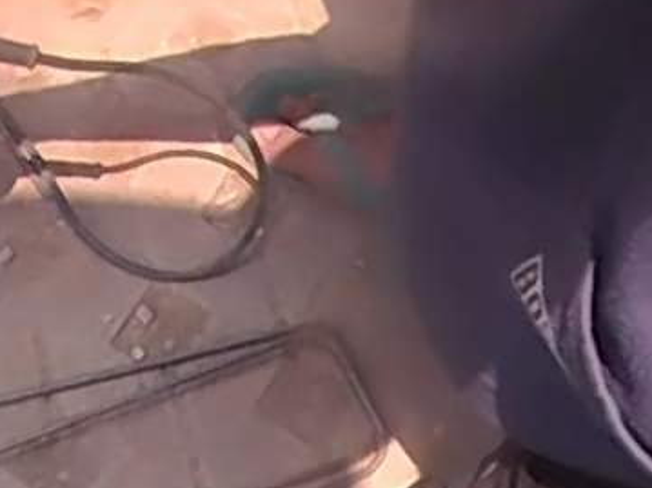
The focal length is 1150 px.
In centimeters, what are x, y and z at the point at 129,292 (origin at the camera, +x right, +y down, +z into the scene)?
(-12.9, 3.2, 74.9)

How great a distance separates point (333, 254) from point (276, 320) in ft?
0.194

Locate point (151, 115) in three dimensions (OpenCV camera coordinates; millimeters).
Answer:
(-126, -93, 824)

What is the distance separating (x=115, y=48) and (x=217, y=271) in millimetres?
208

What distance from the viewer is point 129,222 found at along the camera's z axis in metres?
0.777

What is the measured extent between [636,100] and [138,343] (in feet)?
1.652

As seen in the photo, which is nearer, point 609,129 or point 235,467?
point 609,129

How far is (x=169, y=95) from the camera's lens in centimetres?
83.2

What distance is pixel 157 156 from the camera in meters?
0.804

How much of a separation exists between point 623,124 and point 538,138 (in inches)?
1.96

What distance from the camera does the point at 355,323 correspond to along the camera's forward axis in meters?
0.757

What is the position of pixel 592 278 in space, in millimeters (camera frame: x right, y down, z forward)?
(67, 9, 303)

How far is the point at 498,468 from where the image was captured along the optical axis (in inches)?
17.12

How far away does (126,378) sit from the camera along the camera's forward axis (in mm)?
717

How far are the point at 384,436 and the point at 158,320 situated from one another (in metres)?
0.161

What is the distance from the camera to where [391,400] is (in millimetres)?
728

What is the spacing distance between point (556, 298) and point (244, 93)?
53.2 centimetres

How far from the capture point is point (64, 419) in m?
0.701

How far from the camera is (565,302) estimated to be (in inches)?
12.30
